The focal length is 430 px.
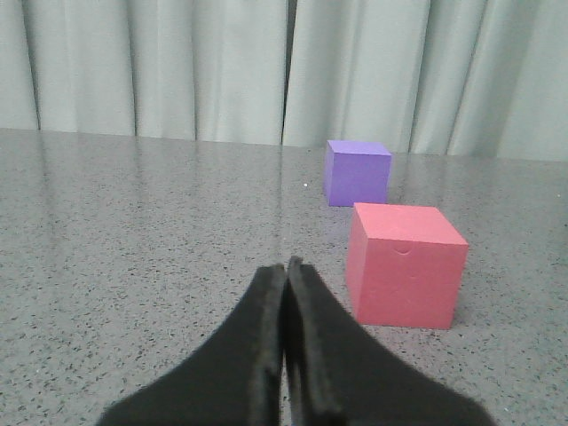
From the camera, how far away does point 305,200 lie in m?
0.483

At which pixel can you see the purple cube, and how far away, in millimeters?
(357,173), 457 millimeters

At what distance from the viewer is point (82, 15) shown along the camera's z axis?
0.648 m

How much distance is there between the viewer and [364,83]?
0.691m

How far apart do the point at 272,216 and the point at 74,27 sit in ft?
1.511

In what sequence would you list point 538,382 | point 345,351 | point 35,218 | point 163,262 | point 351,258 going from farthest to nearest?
point 35,218 → point 163,262 → point 351,258 → point 538,382 → point 345,351

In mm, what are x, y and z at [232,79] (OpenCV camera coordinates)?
(-83, -180, 689)

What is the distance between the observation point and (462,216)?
1.518 ft

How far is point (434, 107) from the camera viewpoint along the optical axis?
2.322ft

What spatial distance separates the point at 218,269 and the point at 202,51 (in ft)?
1.487

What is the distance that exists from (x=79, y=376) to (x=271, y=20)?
56.5cm

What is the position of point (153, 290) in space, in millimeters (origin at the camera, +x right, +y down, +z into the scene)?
(-89, 66, 296)

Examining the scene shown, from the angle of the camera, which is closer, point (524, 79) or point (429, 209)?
point (429, 209)

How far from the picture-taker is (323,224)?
0.419m

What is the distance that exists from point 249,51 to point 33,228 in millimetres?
421

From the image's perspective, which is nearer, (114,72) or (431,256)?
(431,256)

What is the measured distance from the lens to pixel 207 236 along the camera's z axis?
0.381 metres

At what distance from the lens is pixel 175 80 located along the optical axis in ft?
2.244
